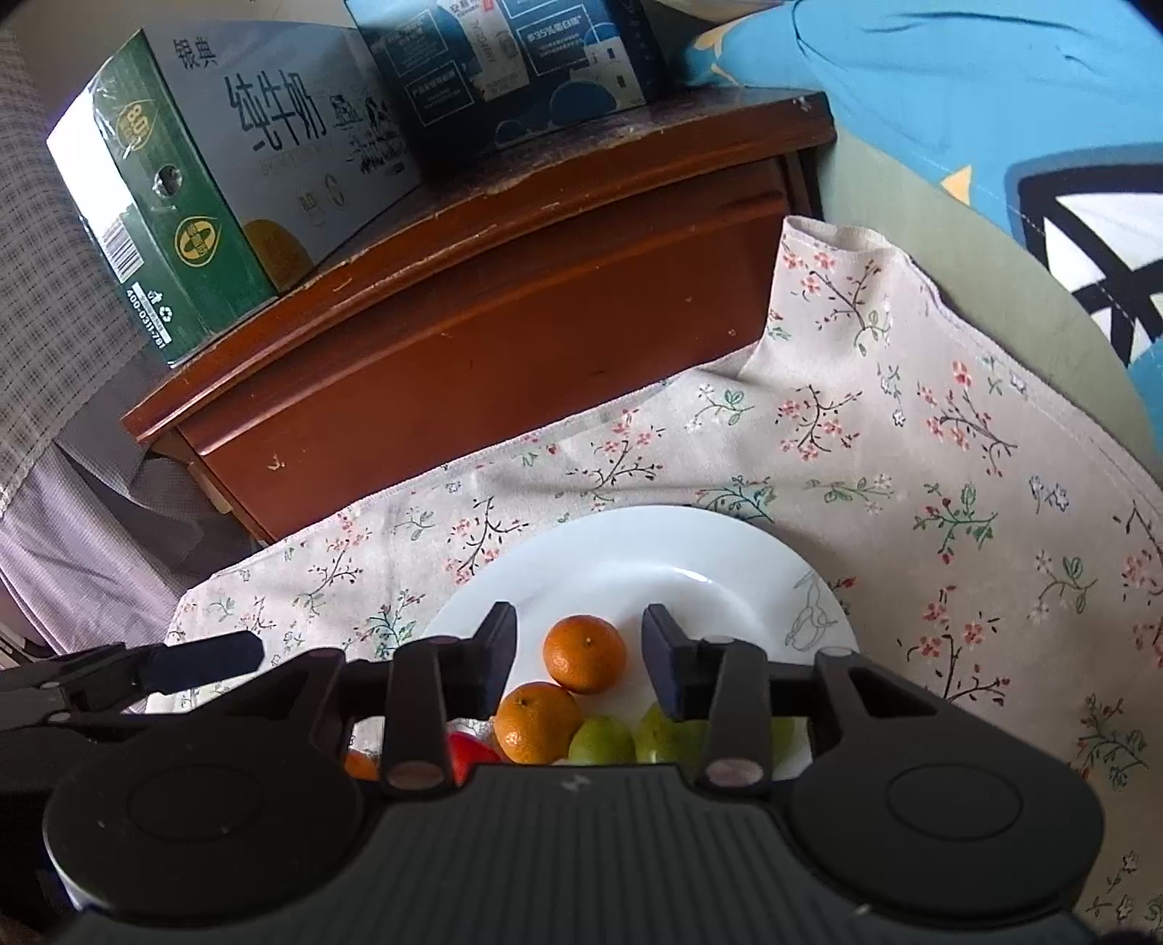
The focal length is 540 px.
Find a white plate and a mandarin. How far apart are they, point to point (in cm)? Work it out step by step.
White plate: pixel (632, 568), depth ~ 25.4 cm
Mandarin: pixel (585, 652), depth ~ 20.7 cm
Difference in the image plane ~ 3.6 cm
Depth difference = 25.4 - 20.7 = 4.7 cm
Distance = sqrt(difference in the image plane**2 + depth difference**2) = sqrt(3.6**2 + 4.7**2) = 5.9 cm
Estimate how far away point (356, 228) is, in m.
0.343
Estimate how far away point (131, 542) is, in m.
0.438
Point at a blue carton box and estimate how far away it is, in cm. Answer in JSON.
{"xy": [508, 65], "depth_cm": 36.1}
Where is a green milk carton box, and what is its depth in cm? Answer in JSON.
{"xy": [195, 190], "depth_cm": 20.4}
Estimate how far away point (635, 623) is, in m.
0.235
